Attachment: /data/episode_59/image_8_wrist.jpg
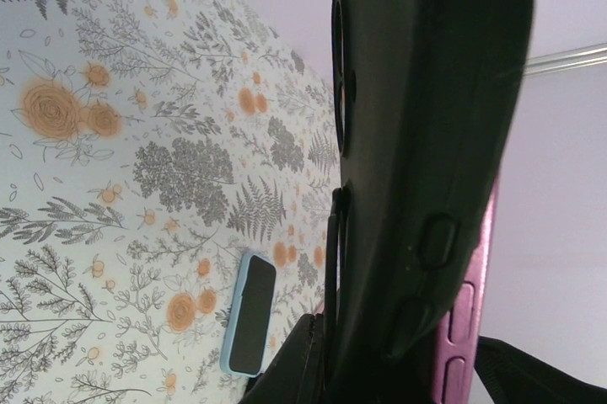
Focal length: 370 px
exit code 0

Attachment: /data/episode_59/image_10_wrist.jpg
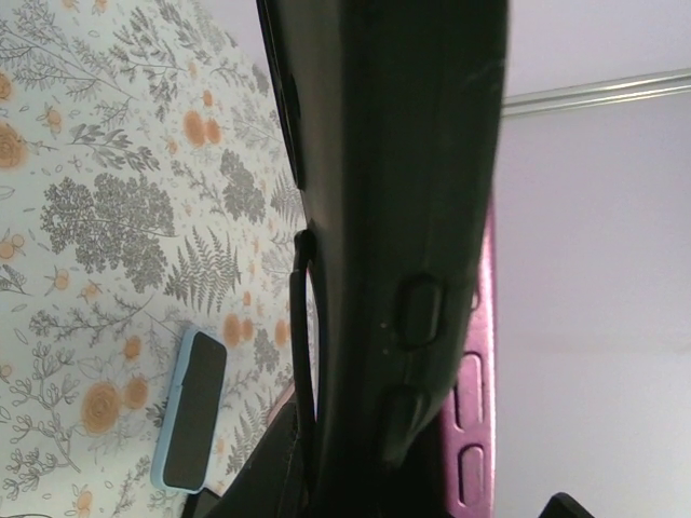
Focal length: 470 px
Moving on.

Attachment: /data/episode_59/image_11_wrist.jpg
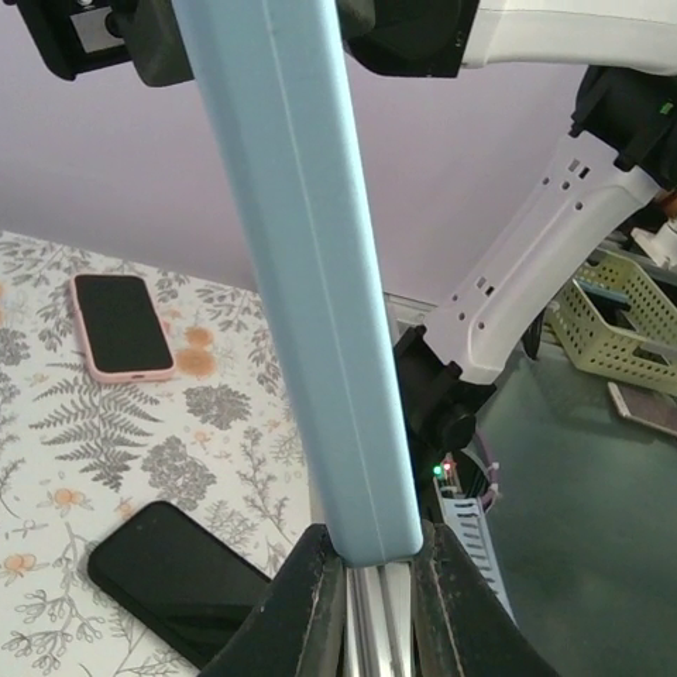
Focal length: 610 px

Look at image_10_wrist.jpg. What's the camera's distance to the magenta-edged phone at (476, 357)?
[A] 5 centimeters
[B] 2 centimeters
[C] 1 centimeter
[A]
